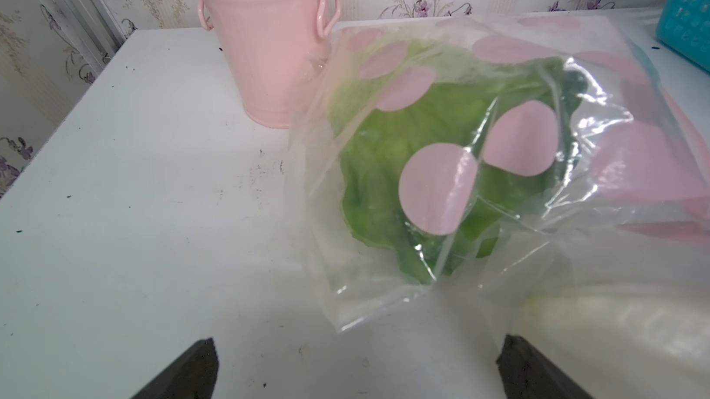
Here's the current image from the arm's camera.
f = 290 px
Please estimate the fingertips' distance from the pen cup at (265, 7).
18.0 cm

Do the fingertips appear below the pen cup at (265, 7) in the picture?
yes

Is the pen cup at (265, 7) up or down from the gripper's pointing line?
up

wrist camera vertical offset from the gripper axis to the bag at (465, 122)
up by 6.3 cm

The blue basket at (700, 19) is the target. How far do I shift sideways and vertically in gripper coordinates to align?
right by 32.5 cm, then up by 9.6 cm

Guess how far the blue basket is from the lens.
27.9 cm

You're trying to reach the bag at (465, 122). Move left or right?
right

